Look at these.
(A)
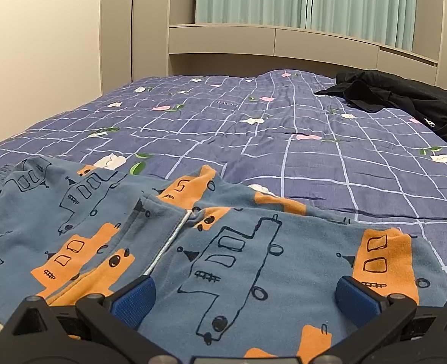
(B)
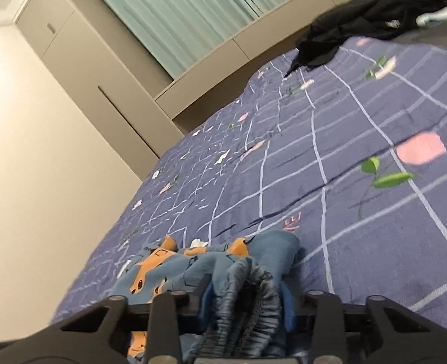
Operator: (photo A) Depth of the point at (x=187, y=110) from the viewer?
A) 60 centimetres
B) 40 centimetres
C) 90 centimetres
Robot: A
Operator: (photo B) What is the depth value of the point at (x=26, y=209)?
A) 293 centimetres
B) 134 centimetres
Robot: B
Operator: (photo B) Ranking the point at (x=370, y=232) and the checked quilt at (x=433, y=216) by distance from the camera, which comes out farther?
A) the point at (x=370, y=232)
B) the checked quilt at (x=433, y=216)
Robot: A
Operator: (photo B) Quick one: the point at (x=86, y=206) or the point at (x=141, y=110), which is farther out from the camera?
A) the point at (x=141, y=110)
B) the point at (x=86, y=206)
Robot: A
